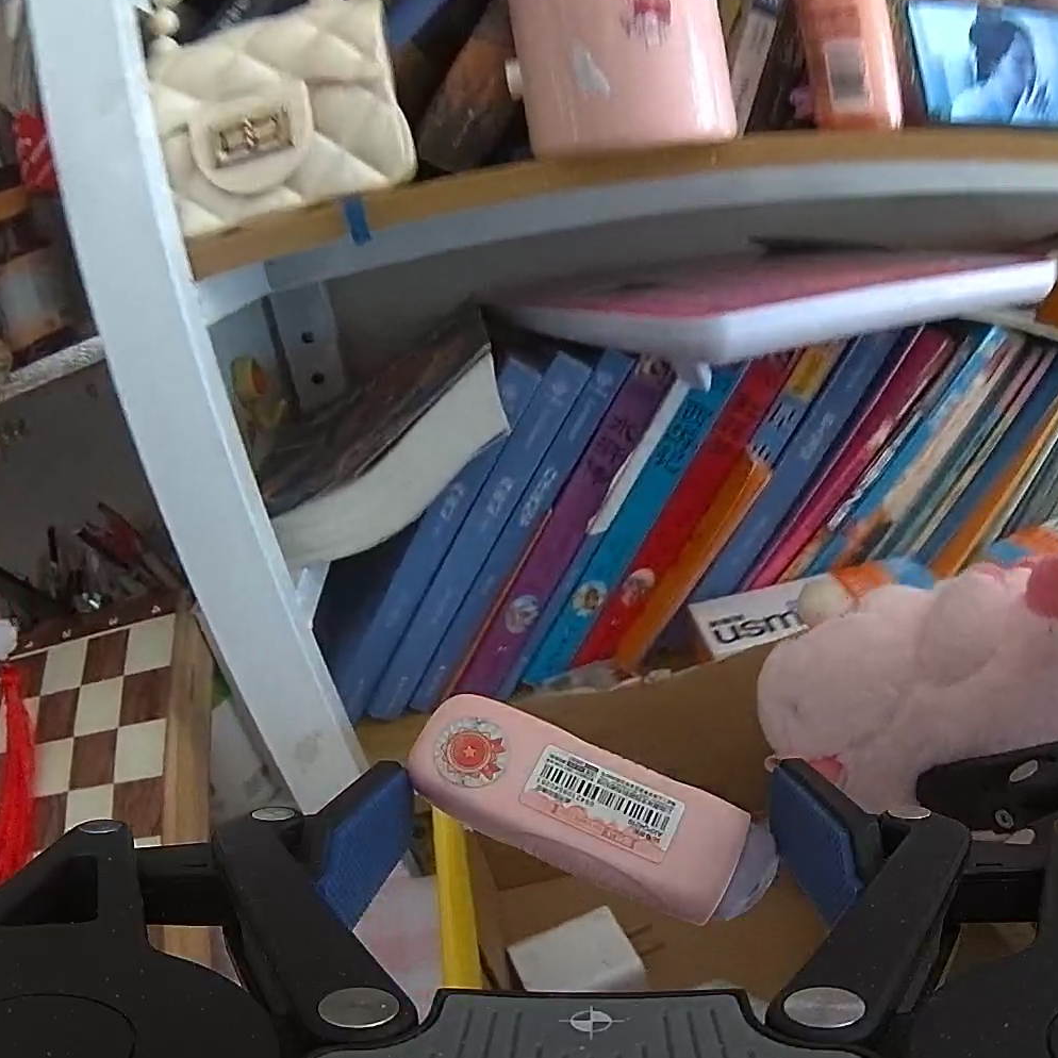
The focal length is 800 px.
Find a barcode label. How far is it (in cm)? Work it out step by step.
Location: (566, 787)
Endpoints: (532, 771), (674, 835)
Apparent size = sqrt((674 - 532)^2 + (835 - 771)^2) = 156 px
Real size: about 2.8 cm
Depth = focal length * real size / apparent size = 800 * 2.8 / 156 = 14.4 cm
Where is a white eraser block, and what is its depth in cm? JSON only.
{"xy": [583, 955], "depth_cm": 31.6}
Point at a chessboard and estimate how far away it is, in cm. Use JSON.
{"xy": [116, 685], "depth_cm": 35.5}
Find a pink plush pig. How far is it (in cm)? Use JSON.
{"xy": [992, 662], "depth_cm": 16.4}
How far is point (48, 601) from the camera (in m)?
0.486
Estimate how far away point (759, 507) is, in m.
0.438
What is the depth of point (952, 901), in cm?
8.3
